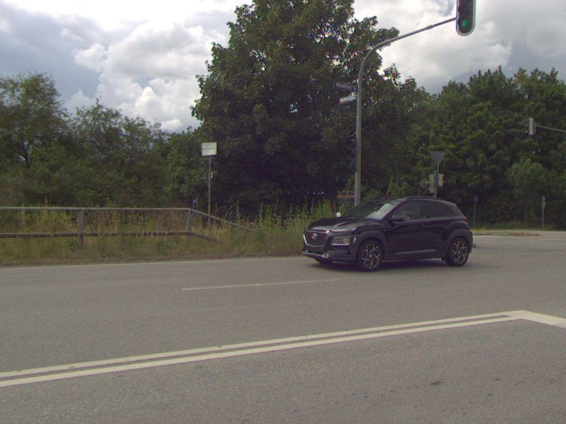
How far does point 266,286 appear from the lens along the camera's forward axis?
9046mm

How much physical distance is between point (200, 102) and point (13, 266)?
1147cm

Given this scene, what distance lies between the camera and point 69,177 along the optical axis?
19.6 metres

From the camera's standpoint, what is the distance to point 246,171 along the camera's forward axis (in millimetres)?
20801

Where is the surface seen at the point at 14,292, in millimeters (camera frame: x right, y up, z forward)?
(-3843, -1104, 7985)

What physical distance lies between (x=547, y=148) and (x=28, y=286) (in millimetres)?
52869

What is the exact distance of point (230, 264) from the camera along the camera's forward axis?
11407mm

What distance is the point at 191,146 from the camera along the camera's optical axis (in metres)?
21.7

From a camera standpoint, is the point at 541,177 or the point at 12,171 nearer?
the point at 12,171

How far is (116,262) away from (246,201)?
11.5m

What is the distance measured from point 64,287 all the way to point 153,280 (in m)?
1.46

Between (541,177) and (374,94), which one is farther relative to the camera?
(541,177)

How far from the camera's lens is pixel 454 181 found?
52.5 meters

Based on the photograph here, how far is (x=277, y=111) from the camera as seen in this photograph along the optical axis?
2026 cm

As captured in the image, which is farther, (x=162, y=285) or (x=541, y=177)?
(x=541, y=177)

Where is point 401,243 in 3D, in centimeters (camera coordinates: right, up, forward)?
(256, -64, 1206)

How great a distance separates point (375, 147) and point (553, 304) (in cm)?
1482

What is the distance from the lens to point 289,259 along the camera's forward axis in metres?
12.6

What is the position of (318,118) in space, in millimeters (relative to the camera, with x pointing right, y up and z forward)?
(1283, 3260, 20046)

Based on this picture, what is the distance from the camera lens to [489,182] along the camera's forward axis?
203ft

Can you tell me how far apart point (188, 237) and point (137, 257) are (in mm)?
2287

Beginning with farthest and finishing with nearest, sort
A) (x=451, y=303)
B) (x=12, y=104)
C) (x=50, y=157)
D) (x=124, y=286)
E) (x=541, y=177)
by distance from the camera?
(x=541, y=177)
(x=12, y=104)
(x=50, y=157)
(x=124, y=286)
(x=451, y=303)

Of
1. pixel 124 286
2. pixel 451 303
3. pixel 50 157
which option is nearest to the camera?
pixel 451 303
